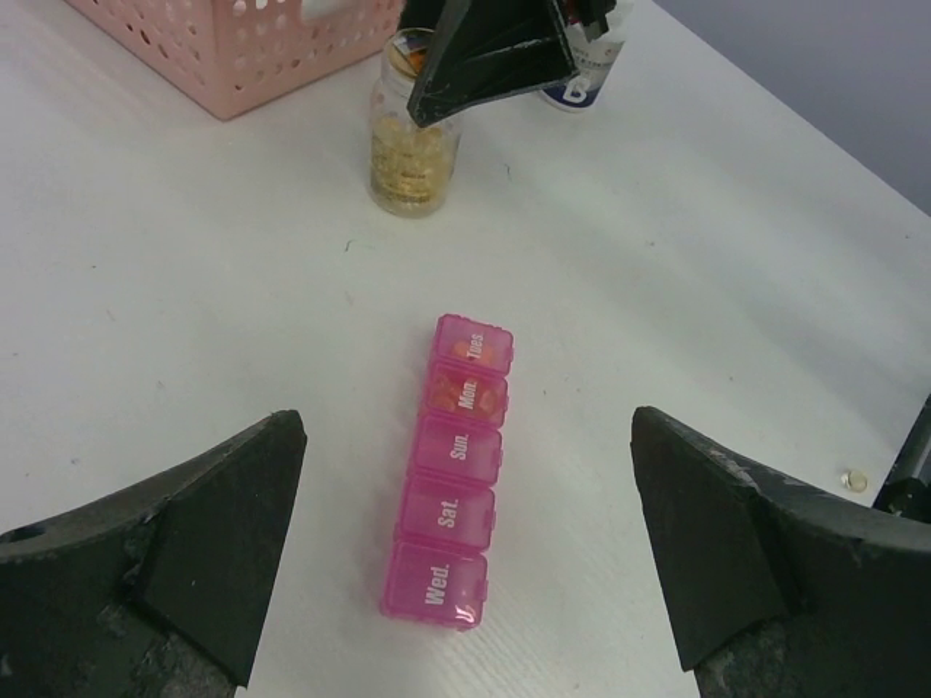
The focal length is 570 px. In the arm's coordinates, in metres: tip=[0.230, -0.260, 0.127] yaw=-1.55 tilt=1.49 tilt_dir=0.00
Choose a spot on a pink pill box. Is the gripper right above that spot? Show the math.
Pink pill box: pixel (438, 567)
Where the gripper would land: (405, 529)
Error right in the image ~ 0.015 m
Error up in the image ~ -0.014 m
Image right, in the arm's axes = (cos(yaw), sin(yaw)) = (cos(-1.55), sin(-1.55)) = (0.021, -1.000)
Image up, in the arm's axes = (-sin(yaw), cos(yaw)) = (1.000, 0.021)
Move = error right * image right + error up * image up = 0.015 * (0.021, -1.000) + (-0.014) * (1.000, 0.021) = (-0.014, -0.015) m
Goal = tip + move = (0.230, -0.260) + (-0.014, -0.015) = (0.216, -0.275) m
Distance to move = sqrt((-0.014)**2 + (-0.015)**2) = 0.021 m
Lined up (within 0.02 m)? 0.021 >= 0.02, so no
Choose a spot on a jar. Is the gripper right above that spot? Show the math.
Jar: pixel (412, 156)
Where the gripper would land: (405, 529)
Error right in the image ~ -0.013 m
Error up in the image ~ 0.193 m
Image right, in the arm's axes = (cos(yaw), sin(yaw)) = (cos(-1.55), sin(-1.55)) = (0.021, -1.000)
Image up, in the arm's axes = (-sin(yaw), cos(yaw)) = (1.000, 0.021)
Move = error right * image right + error up * image up = -0.013 * (0.021, -1.000) + 0.193 * (1.000, 0.021) = (0.193, 0.017) m
Goal = tip + move = (0.230, -0.260) + (0.193, 0.017) = (0.423, -0.243) m
Distance to move = sqrt(0.193**2 + 0.017**2) = 0.194 m
Lined up (within 0.02 m)? 0.194 >= 0.02, so no
